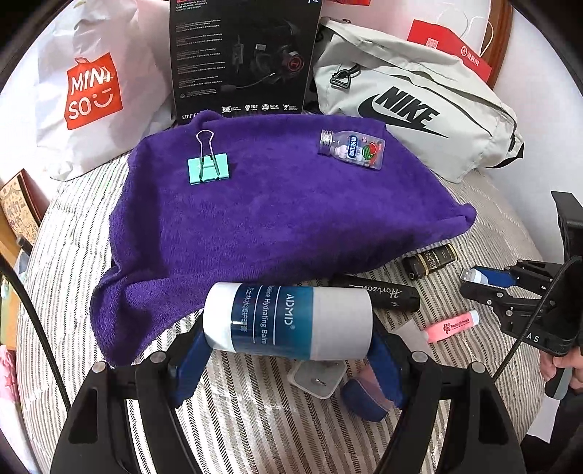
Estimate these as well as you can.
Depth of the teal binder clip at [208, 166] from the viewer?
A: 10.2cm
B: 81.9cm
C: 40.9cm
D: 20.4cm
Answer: D
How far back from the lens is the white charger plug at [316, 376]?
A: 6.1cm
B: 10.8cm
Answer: B
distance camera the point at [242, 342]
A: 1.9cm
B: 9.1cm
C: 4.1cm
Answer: B
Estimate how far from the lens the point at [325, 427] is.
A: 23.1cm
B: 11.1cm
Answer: B
